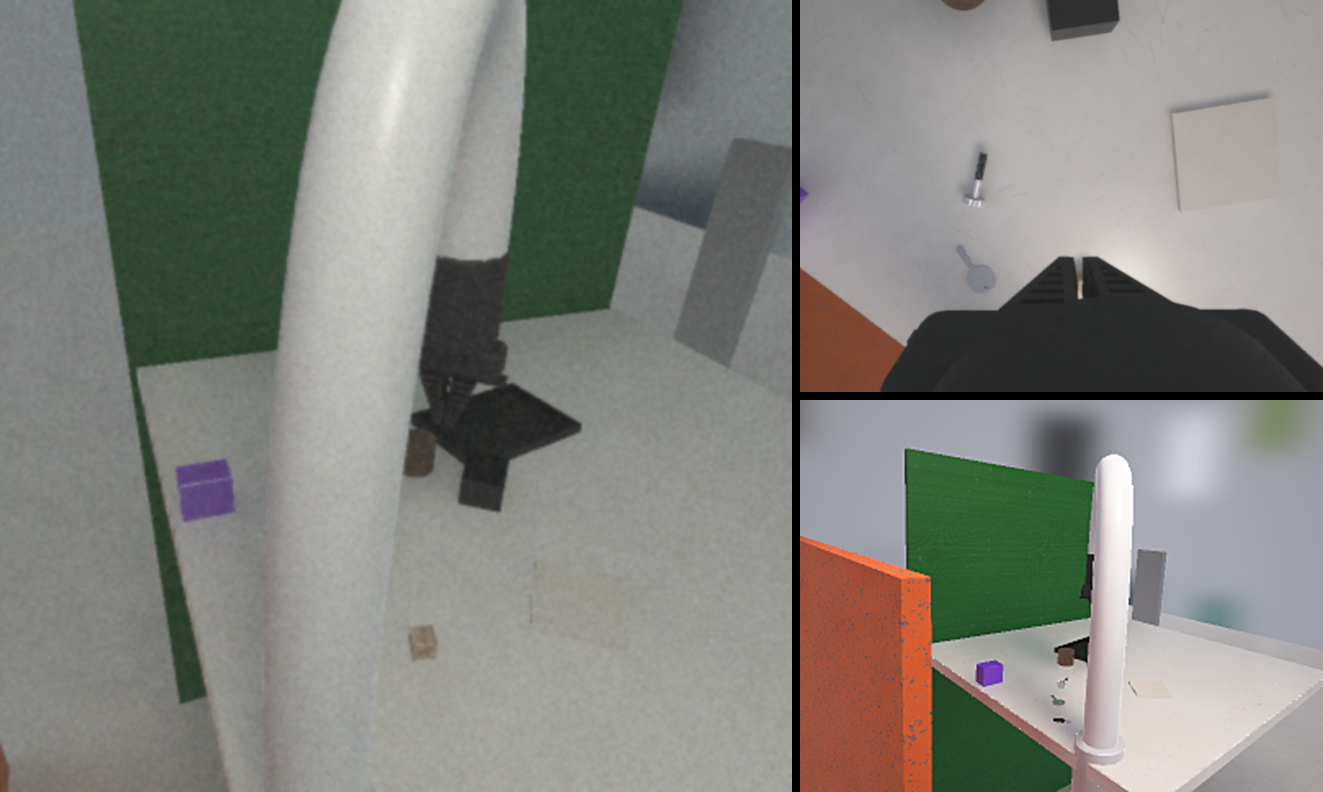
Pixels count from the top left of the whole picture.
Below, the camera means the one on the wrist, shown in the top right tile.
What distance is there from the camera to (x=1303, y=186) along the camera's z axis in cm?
32.2

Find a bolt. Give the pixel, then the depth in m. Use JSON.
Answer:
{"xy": [977, 184], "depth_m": 0.296}

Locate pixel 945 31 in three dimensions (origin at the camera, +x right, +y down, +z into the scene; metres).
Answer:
(-0.095, -0.134, 0.282)

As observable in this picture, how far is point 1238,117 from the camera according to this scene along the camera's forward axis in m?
0.299

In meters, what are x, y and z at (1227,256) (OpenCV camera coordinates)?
(0.155, 0.056, 0.334)

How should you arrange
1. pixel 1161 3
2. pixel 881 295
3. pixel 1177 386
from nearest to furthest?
1. pixel 1177 386
2. pixel 1161 3
3. pixel 881 295

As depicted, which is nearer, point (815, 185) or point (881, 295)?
point (815, 185)

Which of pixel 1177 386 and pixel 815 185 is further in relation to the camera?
pixel 815 185

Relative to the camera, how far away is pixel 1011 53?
0.288 meters

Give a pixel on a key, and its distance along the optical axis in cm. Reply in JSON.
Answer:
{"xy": [977, 273], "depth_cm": 32.4}

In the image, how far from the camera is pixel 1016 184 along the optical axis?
311 millimetres

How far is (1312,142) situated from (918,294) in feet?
1.253

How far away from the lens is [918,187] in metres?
0.308

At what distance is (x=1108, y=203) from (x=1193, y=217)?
0.260 feet

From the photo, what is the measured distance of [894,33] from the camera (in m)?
0.280

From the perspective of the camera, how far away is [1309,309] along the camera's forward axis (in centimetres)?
34.9

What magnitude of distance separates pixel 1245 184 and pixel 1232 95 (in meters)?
0.077

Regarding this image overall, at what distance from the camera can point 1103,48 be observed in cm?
29.0

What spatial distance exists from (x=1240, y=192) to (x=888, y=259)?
1.057 ft
